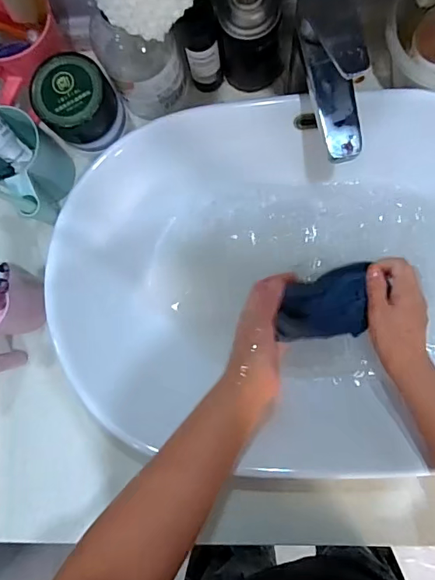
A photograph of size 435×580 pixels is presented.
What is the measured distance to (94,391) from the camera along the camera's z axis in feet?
1.62

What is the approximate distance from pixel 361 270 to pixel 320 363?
13.0 centimetres

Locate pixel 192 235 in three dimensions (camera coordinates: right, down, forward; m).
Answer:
(-0.031, -0.068, 0.556)

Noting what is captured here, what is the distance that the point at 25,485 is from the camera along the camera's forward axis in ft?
1.73

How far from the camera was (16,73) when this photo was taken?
493 mm

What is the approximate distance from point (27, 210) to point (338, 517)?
464 mm

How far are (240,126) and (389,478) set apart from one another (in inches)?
17.03

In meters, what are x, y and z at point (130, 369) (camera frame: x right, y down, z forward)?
(-0.102, 0.093, 0.526)

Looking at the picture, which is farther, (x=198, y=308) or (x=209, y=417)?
(x=198, y=308)

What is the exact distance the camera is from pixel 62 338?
47.6cm

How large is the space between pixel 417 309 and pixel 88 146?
1.302 ft

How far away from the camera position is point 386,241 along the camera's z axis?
54.5cm

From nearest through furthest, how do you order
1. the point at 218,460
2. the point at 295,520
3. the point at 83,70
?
the point at 218,460 → the point at 83,70 → the point at 295,520

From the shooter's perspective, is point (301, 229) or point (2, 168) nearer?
point (2, 168)

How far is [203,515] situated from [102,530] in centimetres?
8.0

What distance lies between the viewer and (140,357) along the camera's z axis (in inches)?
21.04

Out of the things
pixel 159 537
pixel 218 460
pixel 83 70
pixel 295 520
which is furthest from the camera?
pixel 295 520

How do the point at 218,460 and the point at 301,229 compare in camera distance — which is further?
the point at 301,229

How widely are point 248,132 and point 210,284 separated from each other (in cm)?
18.8

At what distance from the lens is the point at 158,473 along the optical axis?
13.84 inches

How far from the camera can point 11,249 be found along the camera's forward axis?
55.1 cm

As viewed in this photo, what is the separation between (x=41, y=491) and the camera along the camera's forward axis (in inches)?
20.58

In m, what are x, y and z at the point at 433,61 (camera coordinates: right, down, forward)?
(0.209, -0.221, 0.434)
